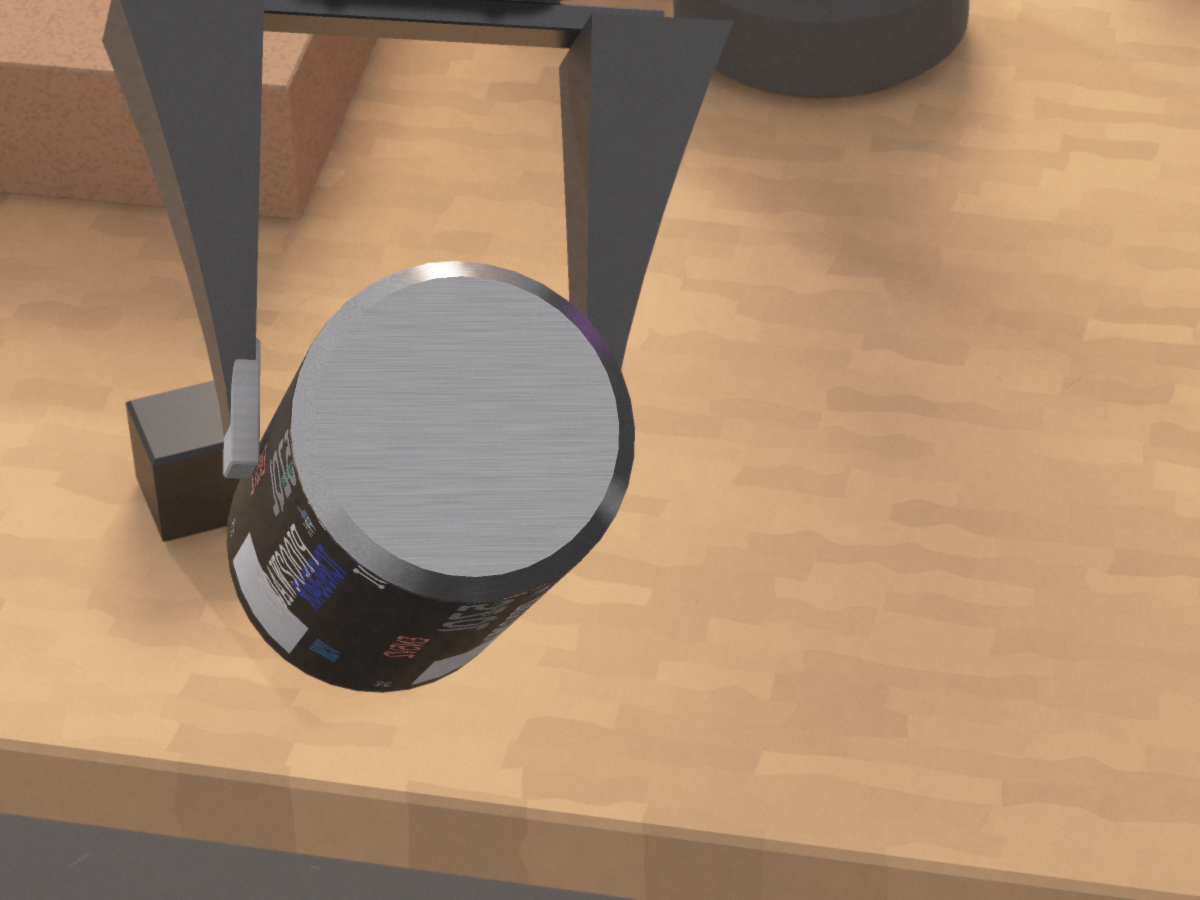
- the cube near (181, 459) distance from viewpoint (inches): 37.1
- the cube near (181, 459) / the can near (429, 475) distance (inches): 11.7
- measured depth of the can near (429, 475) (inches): 25.8
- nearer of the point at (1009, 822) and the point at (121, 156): point at (1009, 822)
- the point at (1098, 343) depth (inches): 40.0
